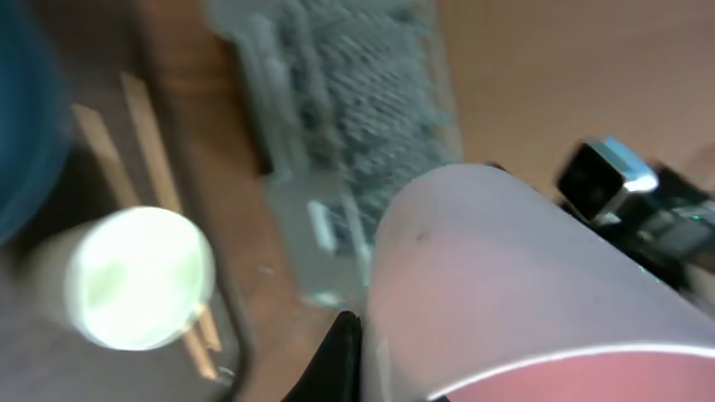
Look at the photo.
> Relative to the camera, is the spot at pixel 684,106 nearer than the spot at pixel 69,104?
no
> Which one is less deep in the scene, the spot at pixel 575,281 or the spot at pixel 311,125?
the spot at pixel 575,281
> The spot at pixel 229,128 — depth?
14.7 in
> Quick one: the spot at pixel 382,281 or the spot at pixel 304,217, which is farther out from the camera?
the spot at pixel 304,217
